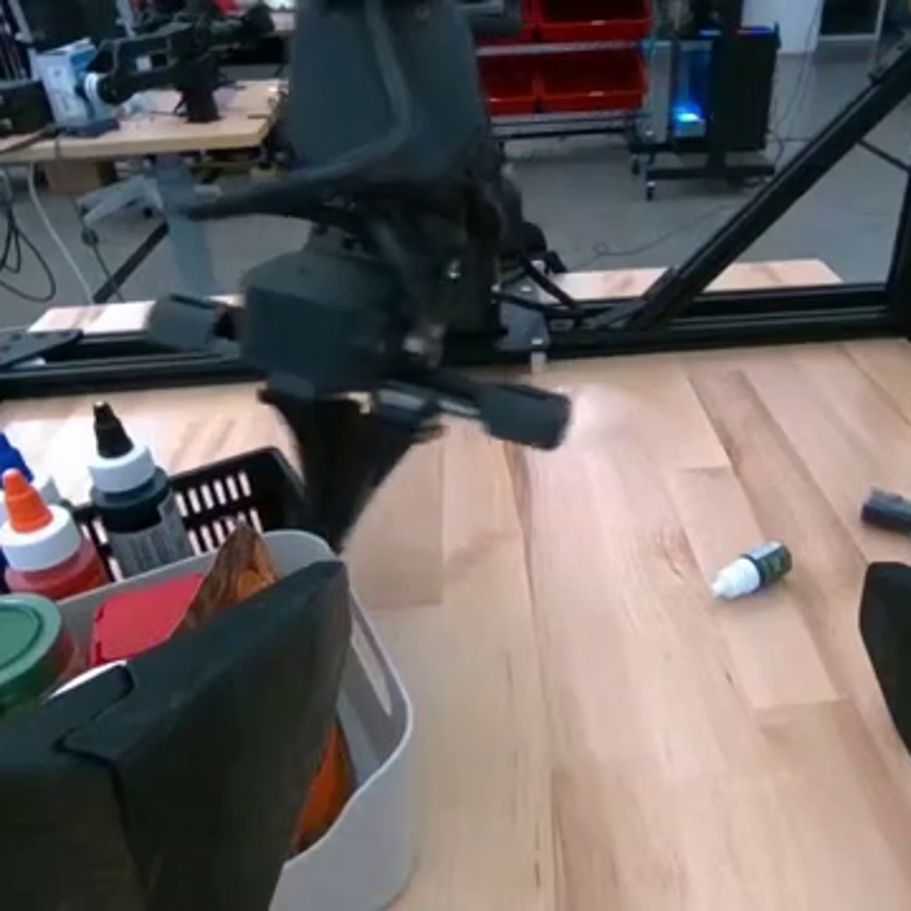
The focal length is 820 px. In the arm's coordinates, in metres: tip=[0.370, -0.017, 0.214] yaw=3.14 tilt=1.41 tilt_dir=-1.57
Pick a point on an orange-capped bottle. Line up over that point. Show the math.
Orange-capped bottle: at (56, 568)
Spot straight below the gripper: below the image
Offset right in the image: about -0.211 m
Offset up in the image: about 0.181 m
Image right, in the arm's axes = (cos(yaw), sin(yaw)) = (cos(3.14), sin(3.14)) = (-1.000, 0.002)
Image up, in the arm's axes = (-sin(yaw), cos(yaw)) = (-0.002, -1.000)
Move = offset right * image right + offset up * image up = -0.211 * (-1.000, 0.002) + 0.181 * (-0.002, -1.000) = (0.211, -0.181) m
Goal = tip + move = (0.370, -0.017) + (0.211, -0.181) = (0.581, -0.198) m
Length of the move = sqrt(0.211^2 + (-0.181)^2) = 0.278 m
Lined up already (within 0.02 m)? 0.278 >= 0.02, so no
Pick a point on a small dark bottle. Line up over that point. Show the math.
Small dark bottle: at (135, 502)
Spot straight below the gripper: below the image
Offset right in the image: about -0.202 m
Offset up in the image: about 0.233 m
Image right, in the arm's axes = (cos(yaw), sin(yaw)) = (cos(3.14), sin(3.14)) = (-1.000, 0.002)
Image up, in the arm's axes = (-sin(yaw), cos(yaw)) = (-0.002, -1.000)
Move = offset right * image right + offset up * image up = -0.202 * (-1.000, 0.002) + 0.233 * (-0.002, -1.000) = (0.202, -0.233) m
Goal = tip + move = (0.370, -0.017) + (0.202, -0.233) = (0.572, -0.250) m
Length of the move = sqrt(0.202^2 + (-0.233)^2) = 0.308 m
Lined up already (within 0.02 m)? 0.308 >= 0.02, so no
